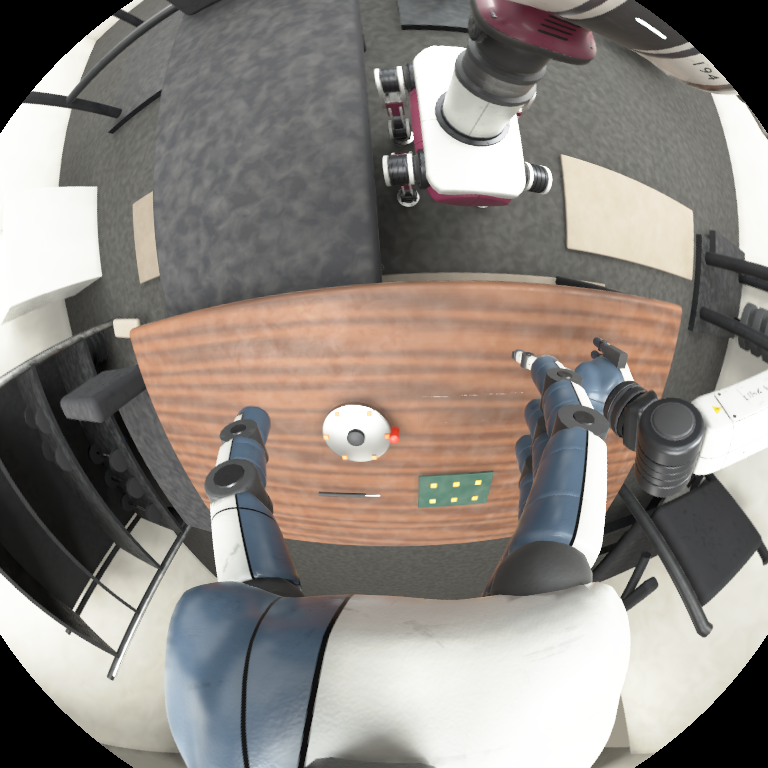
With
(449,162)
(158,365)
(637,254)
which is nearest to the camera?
(449,162)

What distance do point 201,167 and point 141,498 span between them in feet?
8.244

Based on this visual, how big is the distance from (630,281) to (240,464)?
182.2cm

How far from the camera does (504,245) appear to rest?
1061 mm

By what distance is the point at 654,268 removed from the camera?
0.955 meters

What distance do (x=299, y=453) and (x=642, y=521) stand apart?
6.864ft

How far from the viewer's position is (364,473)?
2.267 feet

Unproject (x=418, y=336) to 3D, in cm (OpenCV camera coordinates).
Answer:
(6.7, -9.2, 52.7)

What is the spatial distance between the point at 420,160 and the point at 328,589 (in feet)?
12.366

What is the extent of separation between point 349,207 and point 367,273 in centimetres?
16.1

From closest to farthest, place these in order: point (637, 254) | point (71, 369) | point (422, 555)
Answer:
point (637, 254)
point (71, 369)
point (422, 555)

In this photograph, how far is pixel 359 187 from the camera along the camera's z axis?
0.502 metres

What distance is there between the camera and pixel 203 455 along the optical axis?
719 millimetres

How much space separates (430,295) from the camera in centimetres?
49.0

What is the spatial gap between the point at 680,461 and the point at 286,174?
0.807 meters

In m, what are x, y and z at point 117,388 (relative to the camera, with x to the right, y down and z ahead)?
(-0.967, 0.016, 0.671)

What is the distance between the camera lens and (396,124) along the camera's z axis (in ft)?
2.067

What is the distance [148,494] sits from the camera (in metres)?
1.527

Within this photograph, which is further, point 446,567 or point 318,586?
point 318,586

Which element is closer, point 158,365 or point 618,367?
point 618,367

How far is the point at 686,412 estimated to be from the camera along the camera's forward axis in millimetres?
132

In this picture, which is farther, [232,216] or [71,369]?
[71,369]

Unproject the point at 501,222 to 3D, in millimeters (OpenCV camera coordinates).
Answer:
(527, -724, 1016)
